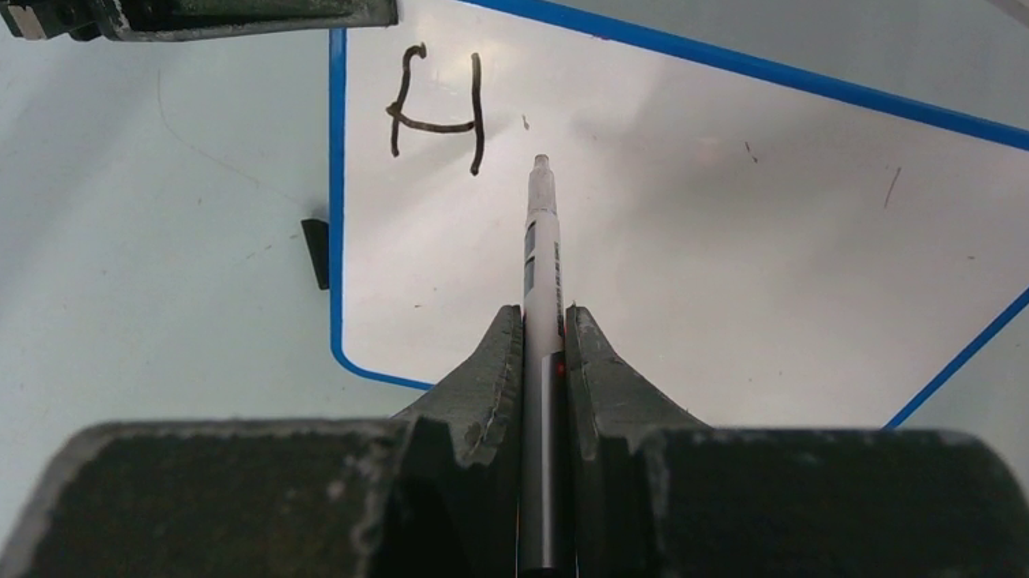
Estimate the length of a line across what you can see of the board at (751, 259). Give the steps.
True span ~ 29.8 cm
Opposite edges: (330, 159), (1007, 320)
Span in the image = sqrt((1007 - 330)**2 + (320 - 159)**2) = 696 px
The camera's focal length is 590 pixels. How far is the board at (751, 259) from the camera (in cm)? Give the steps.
Distance from the camera = focal length * true span / span in the image = 590 * 29.8 / 696 = 25.3 cm
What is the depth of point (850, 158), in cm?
21.5
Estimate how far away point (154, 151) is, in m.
0.345
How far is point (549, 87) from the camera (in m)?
0.207
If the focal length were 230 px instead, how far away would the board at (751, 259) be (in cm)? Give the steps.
Distance from the camera = focal length * true span / span in the image = 230 * 29.8 / 696 = 9.8 cm
